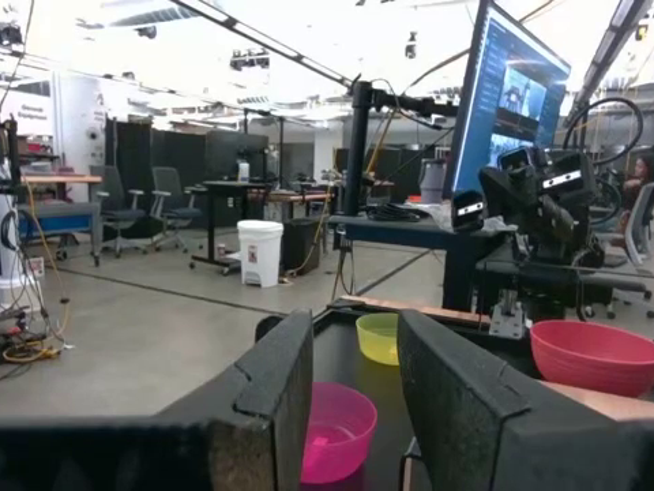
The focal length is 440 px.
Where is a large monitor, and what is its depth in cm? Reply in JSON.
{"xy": [510, 96], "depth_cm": 104.9}
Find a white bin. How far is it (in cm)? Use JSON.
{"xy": [260, 253], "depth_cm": 412.2}
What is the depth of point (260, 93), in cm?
574.4
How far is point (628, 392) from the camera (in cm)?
52.1
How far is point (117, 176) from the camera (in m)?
4.66
